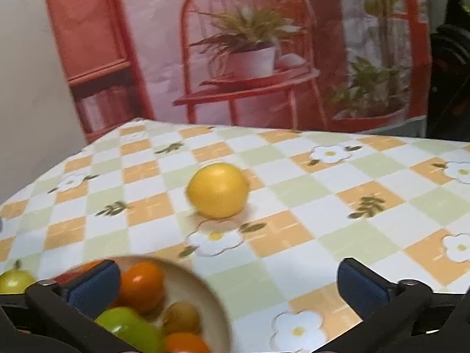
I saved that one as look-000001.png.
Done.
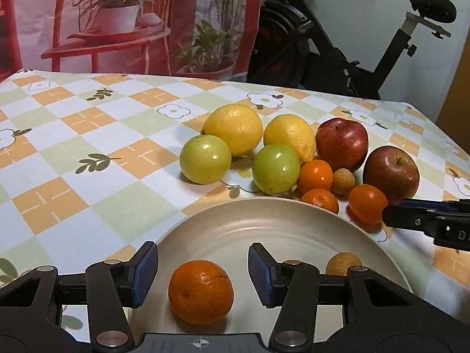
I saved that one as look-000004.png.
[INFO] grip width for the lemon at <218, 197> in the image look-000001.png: 6.4 cm.
